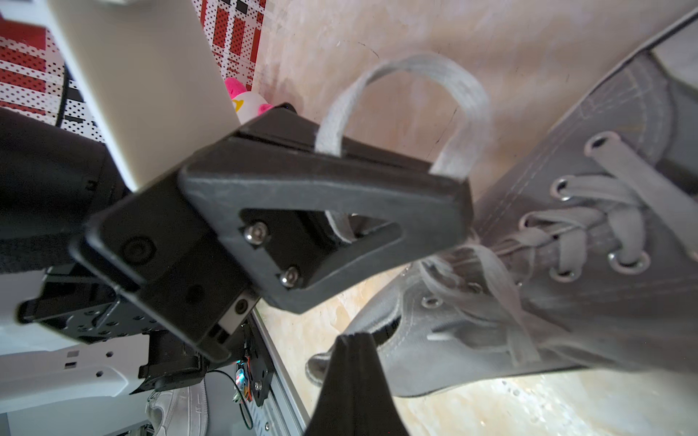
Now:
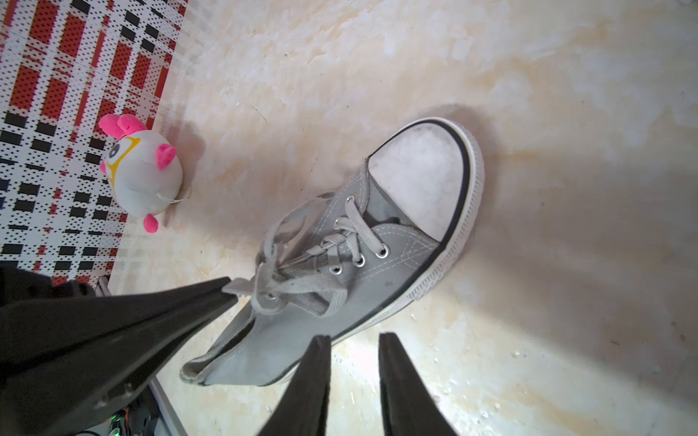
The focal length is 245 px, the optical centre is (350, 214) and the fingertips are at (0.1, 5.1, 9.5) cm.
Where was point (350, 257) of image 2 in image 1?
[608, 255]
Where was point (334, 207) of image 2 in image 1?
[549, 160]
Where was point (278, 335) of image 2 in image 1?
[429, 357]
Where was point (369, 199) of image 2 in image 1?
[675, 135]
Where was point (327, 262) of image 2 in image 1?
[556, 259]
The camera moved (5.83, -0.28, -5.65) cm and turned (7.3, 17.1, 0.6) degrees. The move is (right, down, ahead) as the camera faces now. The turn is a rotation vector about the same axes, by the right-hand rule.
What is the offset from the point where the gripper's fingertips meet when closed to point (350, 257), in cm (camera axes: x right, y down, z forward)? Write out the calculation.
Same point in image 1: (608, 255)
Lens distortion: small
With the camera's turn undone = (608, 255) rotated by (-7.3, -17.1, -0.6) degrees = (492, 274)
Parallax in x = 492 - 350 = 142 px
Pixels from centre = 492 - 350 = 142 px
Depth = (focal length × move right - pixels from centre × move ahead) / parallax = (245 × 5.83 - 142 × (-5.65)) / 142 = (1428.35 - (-802.3)) / 142 = 2230.65 / 142 = 15.7 cm
Right of the camera ≈ 0.0 cm
Down from the camera ≈ 2.6 cm
From the fingertips = (right, down, depth) - fingertips = (0.0, 2.6, 15.7) - (0.1, 5.1, 9.5) = (-0.1, -2.5, 6.2) cm
Between the fingers? no
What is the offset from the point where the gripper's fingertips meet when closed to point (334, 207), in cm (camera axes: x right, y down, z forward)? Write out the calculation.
Same point in image 1: (549, 160)
Lens distortion: small
With the camera's turn undone = (549, 160) rotated by (-7.3, -17.1, -0.6) degrees = (446, 197)
Parallax in x = 446 - 334 = 112 px
Pixels from centre = 446 - 350 = 96 px
Depth = (focal length × move right - pixels from centre × move ahead) / parallax = (245 × 5.83 - 96 × (-5.65)) / 112 = (1428.35 - (-542.4)) / 112 = 1970.75 / 112 = 17.6 cm
Right of the camera = (x - centre x) × depth / focal length = (334 - 350) × 17.6 / 245 = -1.1 cm
Down from the camera = (y - centre y) × depth / focal length = (207 - 214) × 17.6 / 245 = -0.5 cm
From the fingertips = (right, down, depth) - fingertips = (-1.1, -0.5, 17.6) - (0.1, 5.1, 9.5) = (-1.2, -5.6, 8.1) cm
Between the fingers? no
